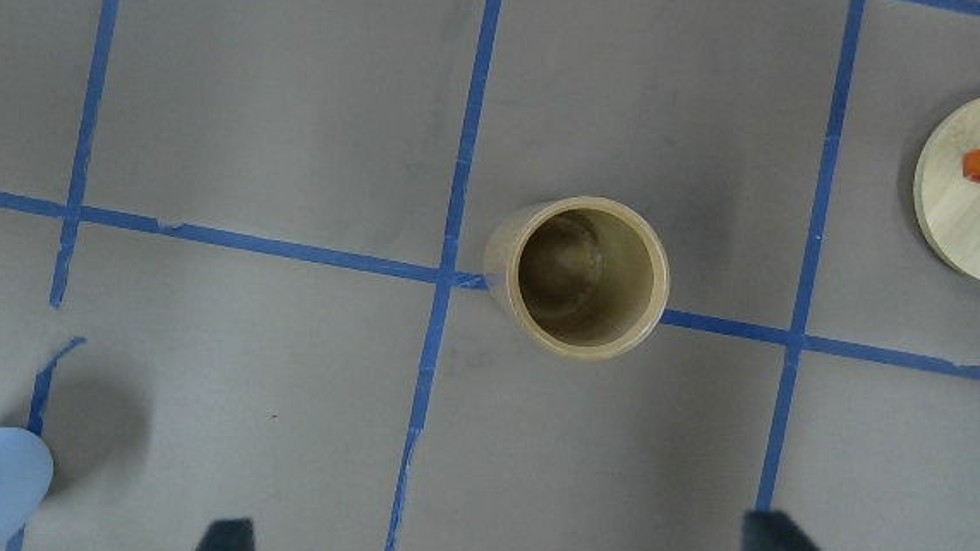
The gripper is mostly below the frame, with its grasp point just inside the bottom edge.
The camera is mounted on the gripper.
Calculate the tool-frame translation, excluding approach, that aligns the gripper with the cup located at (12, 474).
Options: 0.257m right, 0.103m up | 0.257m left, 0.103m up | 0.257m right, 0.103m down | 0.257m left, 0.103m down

0.257m left, 0.103m down

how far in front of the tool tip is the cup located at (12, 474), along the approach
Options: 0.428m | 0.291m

0.291m

